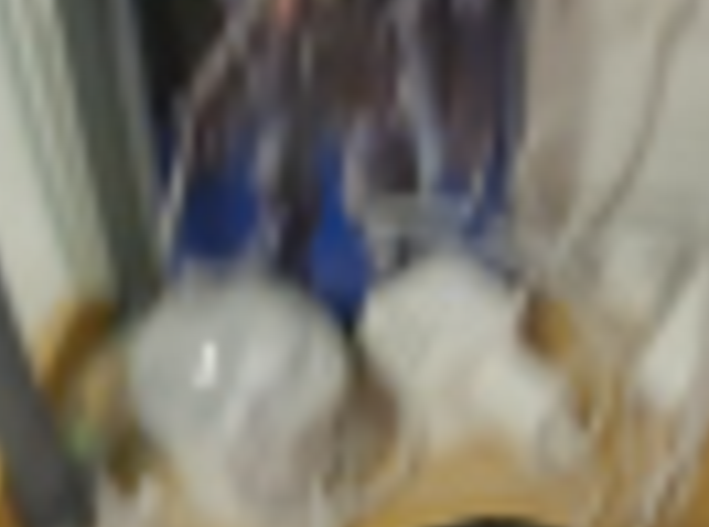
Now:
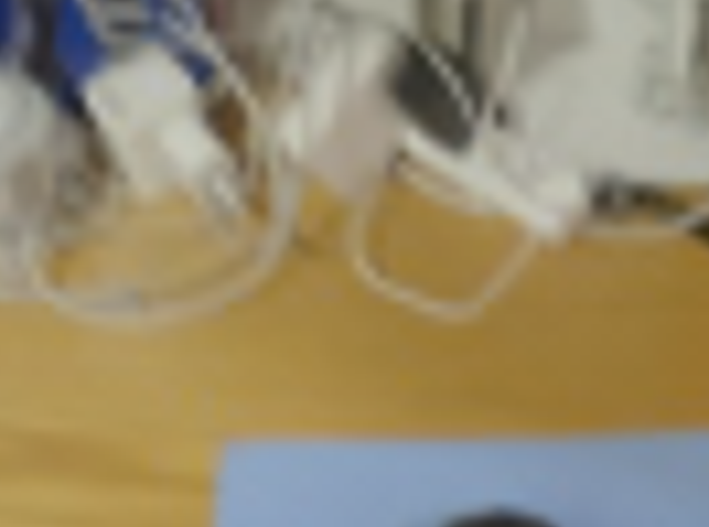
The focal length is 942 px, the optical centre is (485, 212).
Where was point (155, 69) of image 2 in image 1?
[460, 289]
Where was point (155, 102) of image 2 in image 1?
[466, 332]
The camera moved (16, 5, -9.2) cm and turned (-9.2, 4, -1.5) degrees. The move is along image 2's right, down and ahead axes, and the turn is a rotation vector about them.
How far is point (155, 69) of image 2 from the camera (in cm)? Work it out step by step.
Same point in image 1: (460, 289)
Lens distortion: too large to triangulate
Depth by eye ≈ 57.0 cm
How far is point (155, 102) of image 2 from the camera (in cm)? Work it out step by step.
Same point in image 1: (466, 332)
Lens distortion: too large to triangulate
Depth by eye ≈ 55.0 cm
